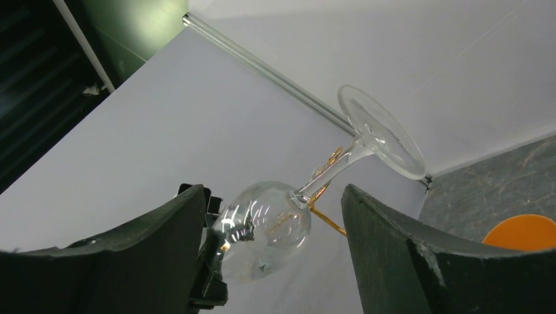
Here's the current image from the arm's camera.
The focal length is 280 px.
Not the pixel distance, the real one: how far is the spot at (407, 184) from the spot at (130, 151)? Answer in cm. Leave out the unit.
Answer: 84.0
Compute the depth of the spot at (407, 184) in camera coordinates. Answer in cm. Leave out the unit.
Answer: 91.2
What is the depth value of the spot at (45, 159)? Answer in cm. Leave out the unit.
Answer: 72.4
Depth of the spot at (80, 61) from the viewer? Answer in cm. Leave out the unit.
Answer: 222.2
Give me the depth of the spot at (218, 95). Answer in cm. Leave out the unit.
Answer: 88.1
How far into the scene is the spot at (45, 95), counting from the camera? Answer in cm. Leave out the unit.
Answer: 212.6
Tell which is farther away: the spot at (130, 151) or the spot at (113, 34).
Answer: spot at (113, 34)
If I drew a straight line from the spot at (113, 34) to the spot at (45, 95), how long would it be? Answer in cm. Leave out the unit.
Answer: 76.6
